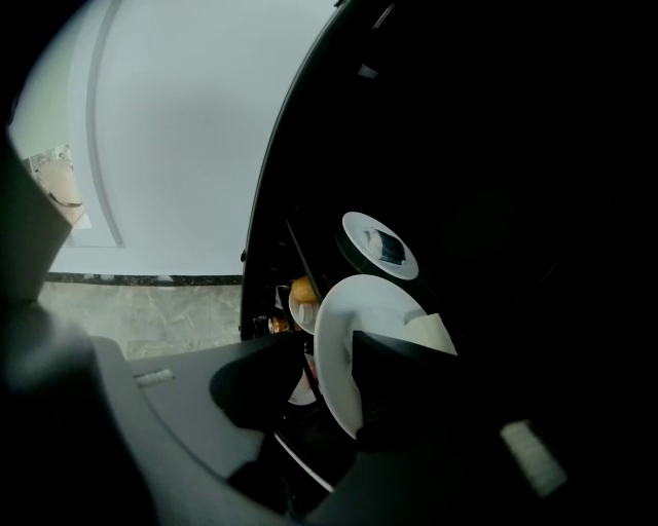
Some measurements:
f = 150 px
How far from the camera would you say the white plate @ [338, 309] is? (Unit: cm) Number only.
11.2
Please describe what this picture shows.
A wide-angle view past a gripper shows pale dishes and small items on a dark surface, with a white wall and a grey floor off to the left.
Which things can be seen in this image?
White plates, a rounded orange item, a dark item on a plate, parts of a gripper, a pale wall and a grey floor are visible.
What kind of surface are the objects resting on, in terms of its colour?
A very dark, nearly black surface
